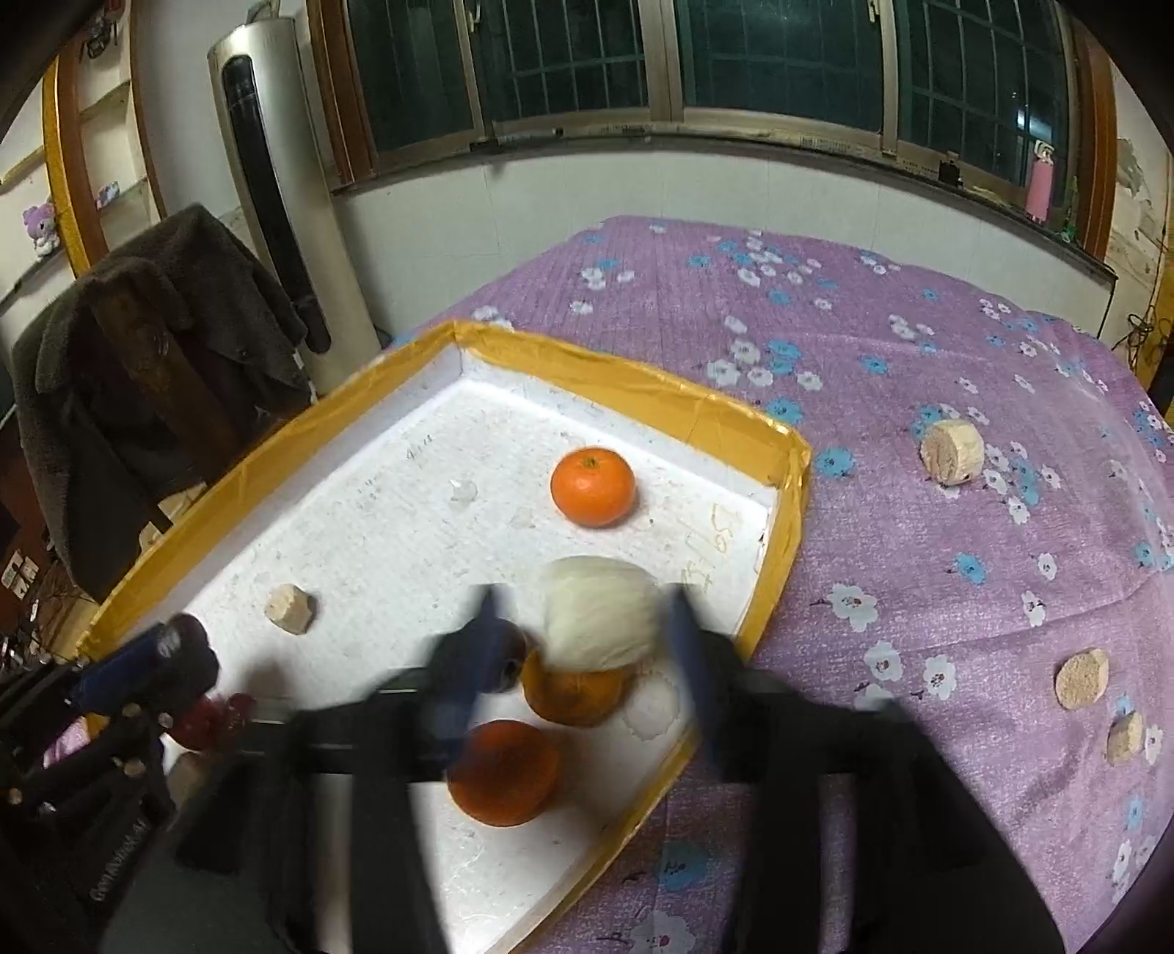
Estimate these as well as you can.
- Someone wants to drag the bright orange at (593, 486) to the cloth at (893, 489). Do they drag it right or left in the picture?
[a] left
[b] right
- [b] right
- Is the width of the bright orange at (593, 486) smaller than 6.7 centimetres?
[a] No
[b] Yes
- [b] Yes
